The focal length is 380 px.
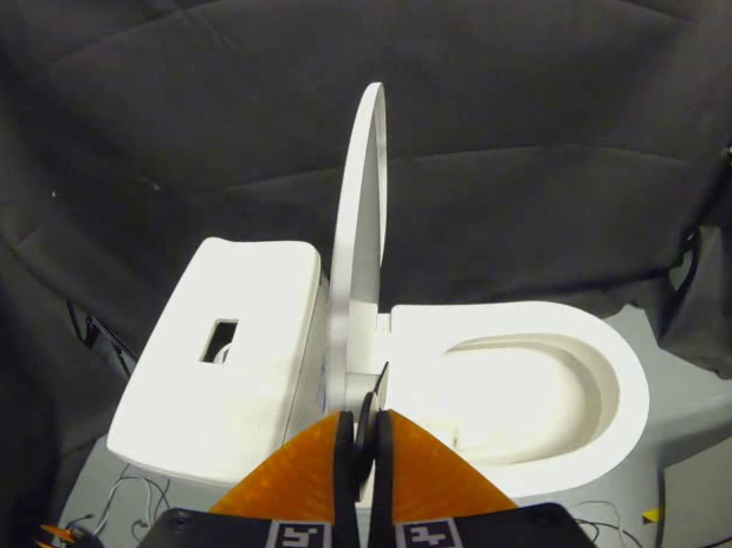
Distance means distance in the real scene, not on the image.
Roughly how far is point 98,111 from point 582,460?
115.2 cm

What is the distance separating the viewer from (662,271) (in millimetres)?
937

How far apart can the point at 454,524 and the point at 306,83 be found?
0.698m

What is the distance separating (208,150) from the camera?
68.7cm

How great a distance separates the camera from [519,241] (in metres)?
0.859

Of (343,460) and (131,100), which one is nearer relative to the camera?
(343,460)

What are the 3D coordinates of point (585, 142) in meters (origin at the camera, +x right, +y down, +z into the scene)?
(0.455, -0.306, 0.645)

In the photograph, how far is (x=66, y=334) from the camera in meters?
1.068

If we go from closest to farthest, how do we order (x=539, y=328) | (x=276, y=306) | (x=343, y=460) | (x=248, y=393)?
(x=343, y=460) → (x=248, y=393) → (x=276, y=306) → (x=539, y=328)

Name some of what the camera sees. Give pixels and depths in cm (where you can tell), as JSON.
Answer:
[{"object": "grey floor", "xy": [711, 418]}, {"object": "tank", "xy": [224, 359], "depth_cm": 42.3}]

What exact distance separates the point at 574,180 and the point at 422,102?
388 millimetres

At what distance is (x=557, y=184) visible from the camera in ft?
2.397

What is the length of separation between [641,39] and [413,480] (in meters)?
0.835

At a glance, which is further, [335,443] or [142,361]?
[142,361]

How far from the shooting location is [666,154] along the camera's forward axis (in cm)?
63.1

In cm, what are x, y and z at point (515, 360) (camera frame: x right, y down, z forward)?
(29.0, 19.8, 68.9)

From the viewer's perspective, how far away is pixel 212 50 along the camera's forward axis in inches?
20.61

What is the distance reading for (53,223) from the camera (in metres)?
0.822
